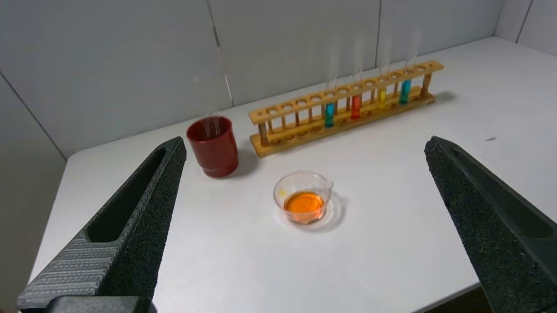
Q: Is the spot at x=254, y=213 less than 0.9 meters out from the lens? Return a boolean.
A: True
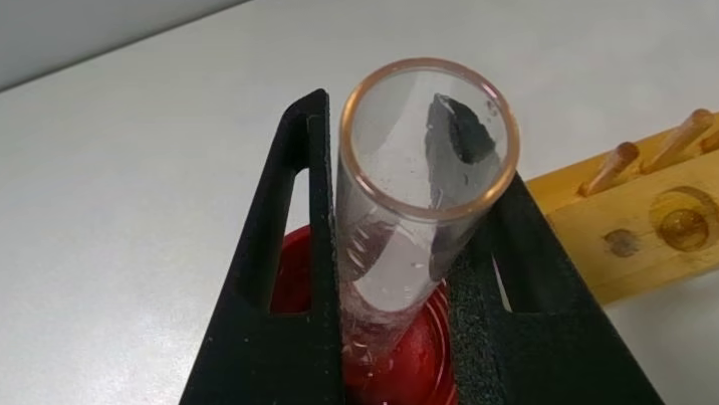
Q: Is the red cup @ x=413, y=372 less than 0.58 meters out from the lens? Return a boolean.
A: True
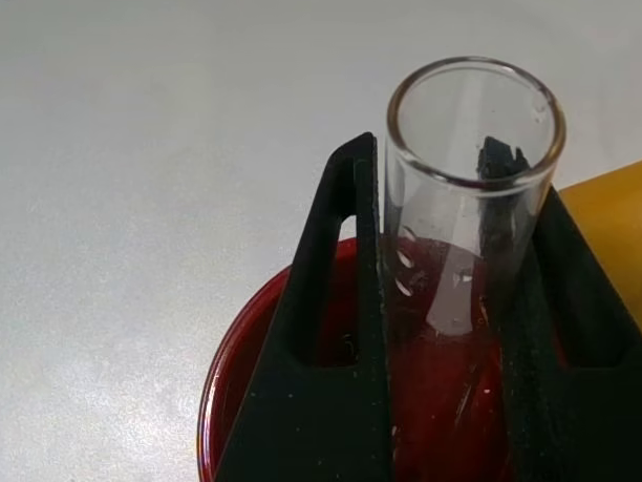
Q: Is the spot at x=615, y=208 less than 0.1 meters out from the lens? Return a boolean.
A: False
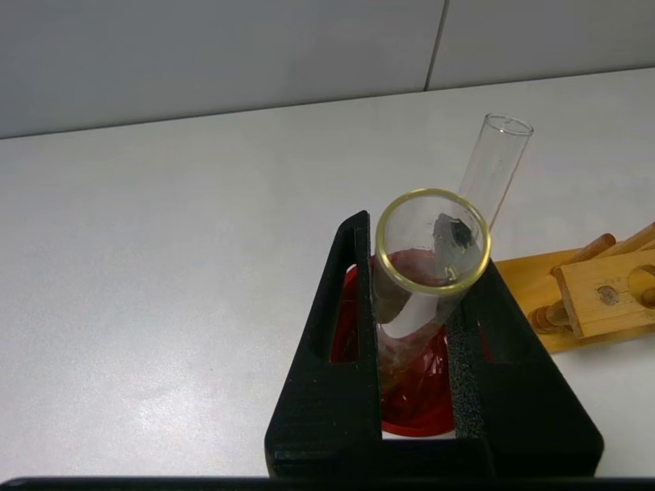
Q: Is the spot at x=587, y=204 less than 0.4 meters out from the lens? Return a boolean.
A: True
